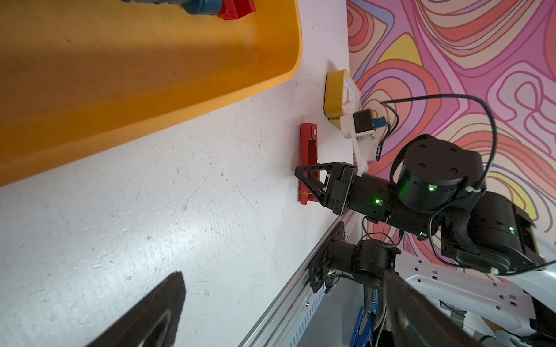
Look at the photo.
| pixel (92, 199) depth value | 6.0 inches |
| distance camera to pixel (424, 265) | 15.8 inches |
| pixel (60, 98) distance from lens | 5.3 inches |
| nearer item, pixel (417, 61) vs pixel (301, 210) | pixel (301, 210) |
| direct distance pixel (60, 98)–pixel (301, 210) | 13.5 inches |
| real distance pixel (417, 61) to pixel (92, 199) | 27.9 inches |
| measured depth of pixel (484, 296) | 13.6 inches |
